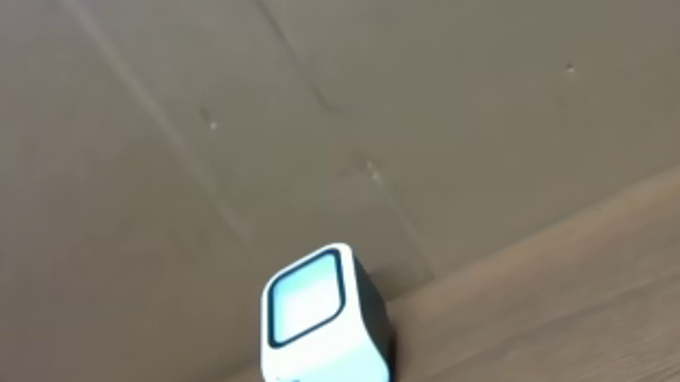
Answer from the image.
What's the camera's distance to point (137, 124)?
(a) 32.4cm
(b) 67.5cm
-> b
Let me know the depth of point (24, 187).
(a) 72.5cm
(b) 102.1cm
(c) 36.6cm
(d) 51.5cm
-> a
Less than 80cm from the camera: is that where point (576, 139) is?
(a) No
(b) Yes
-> b
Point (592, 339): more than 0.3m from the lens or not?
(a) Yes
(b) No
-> a
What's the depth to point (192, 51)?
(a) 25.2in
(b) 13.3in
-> a
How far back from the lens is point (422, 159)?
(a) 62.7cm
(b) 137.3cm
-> a
